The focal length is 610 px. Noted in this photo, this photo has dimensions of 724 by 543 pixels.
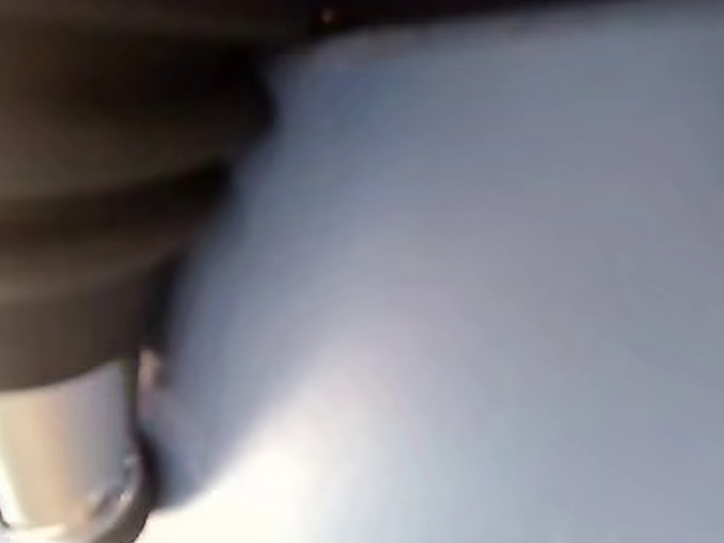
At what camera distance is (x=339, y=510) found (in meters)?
0.139

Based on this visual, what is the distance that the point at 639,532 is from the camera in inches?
4.60

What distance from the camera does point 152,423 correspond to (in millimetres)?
156

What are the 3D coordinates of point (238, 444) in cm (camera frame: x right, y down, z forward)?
(-3.1, 4.3, 14.8)

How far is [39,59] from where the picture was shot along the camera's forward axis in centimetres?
10.0

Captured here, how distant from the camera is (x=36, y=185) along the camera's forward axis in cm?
10.6

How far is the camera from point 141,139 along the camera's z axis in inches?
4.43

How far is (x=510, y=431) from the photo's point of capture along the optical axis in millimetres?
126

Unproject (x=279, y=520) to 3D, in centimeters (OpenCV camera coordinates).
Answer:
(-2.1, 6.2, 14.5)

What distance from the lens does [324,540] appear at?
0.141 m

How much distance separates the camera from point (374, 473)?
0.446 feet
